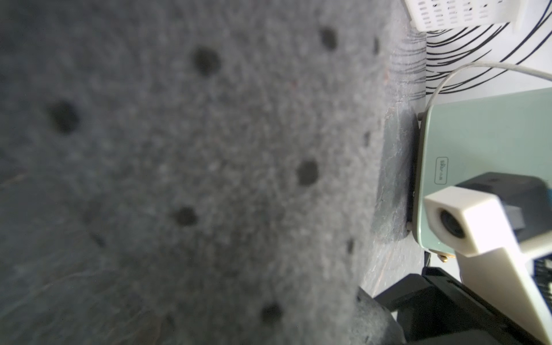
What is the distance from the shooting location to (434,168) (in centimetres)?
27.8

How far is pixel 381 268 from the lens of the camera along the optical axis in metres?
0.238

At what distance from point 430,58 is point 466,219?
1.363 feet

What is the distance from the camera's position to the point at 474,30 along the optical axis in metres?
0.344

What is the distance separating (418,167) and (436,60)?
0.238 m

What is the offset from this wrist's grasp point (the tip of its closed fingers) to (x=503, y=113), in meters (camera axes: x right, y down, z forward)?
(0.291, -0.123, 0.149)

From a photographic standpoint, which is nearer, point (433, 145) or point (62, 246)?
point (62, 246)

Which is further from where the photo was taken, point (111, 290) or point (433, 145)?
point (433, 145)

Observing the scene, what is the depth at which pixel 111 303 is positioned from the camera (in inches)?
2.38

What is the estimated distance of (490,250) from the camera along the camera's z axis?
0.346ft

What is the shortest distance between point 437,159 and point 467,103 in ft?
0.276

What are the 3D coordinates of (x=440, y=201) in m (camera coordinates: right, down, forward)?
(0.105, 0.017, 0.122)

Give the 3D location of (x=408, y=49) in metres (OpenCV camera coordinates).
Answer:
(0.178, -0.154, 0.255)

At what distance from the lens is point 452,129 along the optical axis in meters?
0.274

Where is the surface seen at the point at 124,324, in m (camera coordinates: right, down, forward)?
(-0.049, 0.046, 0.063)

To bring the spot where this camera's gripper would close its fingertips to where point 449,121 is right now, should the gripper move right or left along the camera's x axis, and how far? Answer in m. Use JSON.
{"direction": "right", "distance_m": 0.253}

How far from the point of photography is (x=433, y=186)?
0.901ft

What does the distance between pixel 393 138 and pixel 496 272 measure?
0.528 ft

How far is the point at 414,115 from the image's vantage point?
309 millimetres

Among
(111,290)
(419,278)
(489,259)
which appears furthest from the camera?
(419,278)

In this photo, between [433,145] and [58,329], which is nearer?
[58,329]

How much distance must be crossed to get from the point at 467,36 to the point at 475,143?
0.776 feet

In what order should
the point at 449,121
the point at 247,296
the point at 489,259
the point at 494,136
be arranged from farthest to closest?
the point at 449,121 → the point at 494,136 → the point at 489,259 → the point at 247,296

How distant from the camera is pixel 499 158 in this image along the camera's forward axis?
23.6cm

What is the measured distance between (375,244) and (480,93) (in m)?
0.394

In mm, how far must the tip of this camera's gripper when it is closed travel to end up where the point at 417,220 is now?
283

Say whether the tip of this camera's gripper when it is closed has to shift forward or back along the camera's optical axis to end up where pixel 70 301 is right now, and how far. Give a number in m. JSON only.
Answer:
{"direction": "back", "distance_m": 0.041}
